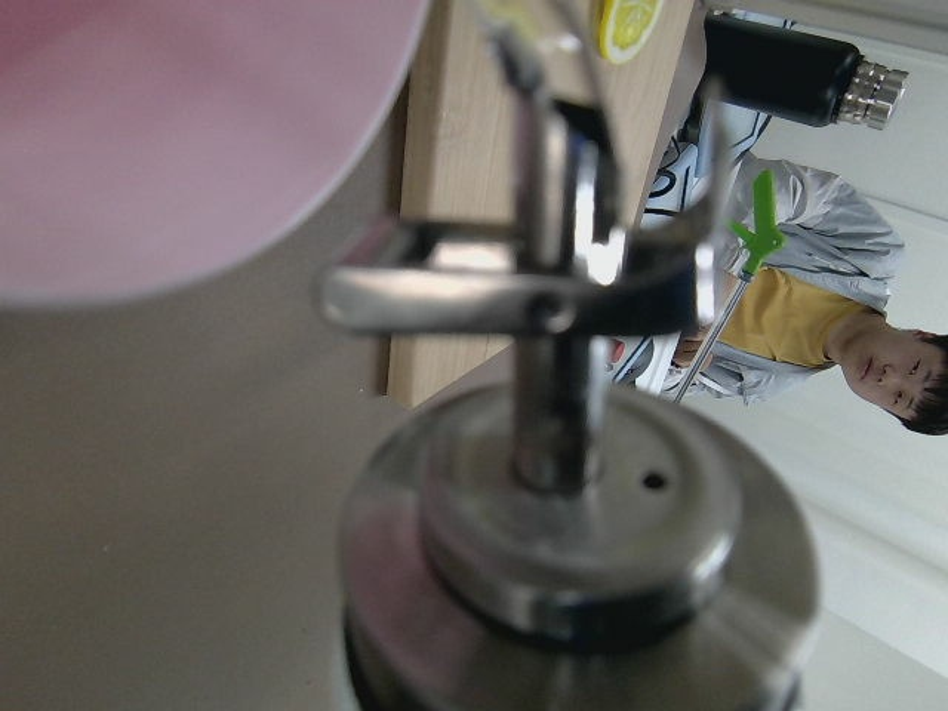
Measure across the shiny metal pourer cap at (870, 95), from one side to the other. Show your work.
Actual size ≈ 3.9 cm
Edges: (848, 89), (896, 104)
Apparent size = √((896 − 848)² + (104 − 89)²) = 50 px
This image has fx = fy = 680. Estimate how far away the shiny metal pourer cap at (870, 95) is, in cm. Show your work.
Distance from the camera = focal length × actual size / apparent size = 680 × 3.9 / 50 = 53.0 cm
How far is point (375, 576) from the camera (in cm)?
14.0
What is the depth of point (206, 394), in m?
0.249
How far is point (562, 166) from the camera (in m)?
0.112
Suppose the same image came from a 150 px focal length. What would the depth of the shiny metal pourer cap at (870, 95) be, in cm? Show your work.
Distance from the camera = focal length × actual size / apparent size = 150 × 3.9 / 50 = 11.7 cm
